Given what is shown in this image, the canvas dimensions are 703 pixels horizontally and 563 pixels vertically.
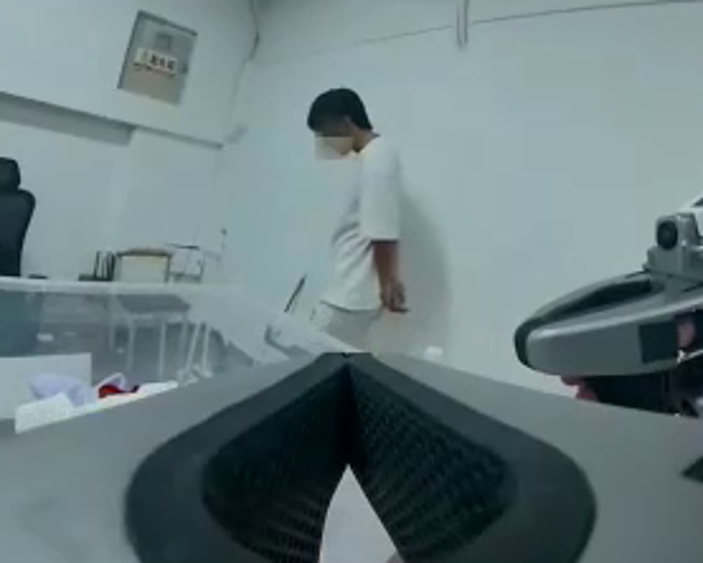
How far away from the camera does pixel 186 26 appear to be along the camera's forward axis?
2122 millimetres

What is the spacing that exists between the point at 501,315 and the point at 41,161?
2.63 metres

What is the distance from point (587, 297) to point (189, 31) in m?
2.88

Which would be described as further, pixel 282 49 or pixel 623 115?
pixel 282 49

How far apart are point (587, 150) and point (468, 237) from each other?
1.930 ft

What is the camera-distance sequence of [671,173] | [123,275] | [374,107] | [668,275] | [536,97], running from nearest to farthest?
1. [668,275]
2. [671,173]
3. [536,97]
4. [374,107]
5. [123,275]

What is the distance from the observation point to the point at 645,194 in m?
1.14

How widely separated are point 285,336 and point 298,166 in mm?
1838

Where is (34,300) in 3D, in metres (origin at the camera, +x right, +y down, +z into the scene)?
(-0.411, 0.049, 0.430)

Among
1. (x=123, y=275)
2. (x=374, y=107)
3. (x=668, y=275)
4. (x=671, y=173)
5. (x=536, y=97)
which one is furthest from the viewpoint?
(x=123, y=275)

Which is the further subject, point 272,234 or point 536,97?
point 272,234

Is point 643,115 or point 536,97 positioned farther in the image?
point 536,97

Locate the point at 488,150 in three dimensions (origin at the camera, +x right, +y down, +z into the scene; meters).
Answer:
(0.584, -0.525, 1.495)

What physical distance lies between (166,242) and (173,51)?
1.37m

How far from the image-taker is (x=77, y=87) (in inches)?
70.79

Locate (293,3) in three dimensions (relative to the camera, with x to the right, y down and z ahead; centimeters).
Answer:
(-41.5, -193.5, 220.5)

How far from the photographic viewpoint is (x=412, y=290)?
1781 millimetres

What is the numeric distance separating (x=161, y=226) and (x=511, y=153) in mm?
2322

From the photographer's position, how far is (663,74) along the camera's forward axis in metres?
1.02

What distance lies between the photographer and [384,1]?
1742 mm

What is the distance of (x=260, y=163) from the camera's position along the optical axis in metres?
2.46

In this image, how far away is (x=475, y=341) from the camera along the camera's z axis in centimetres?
160.6

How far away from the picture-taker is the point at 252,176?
2.52 meters
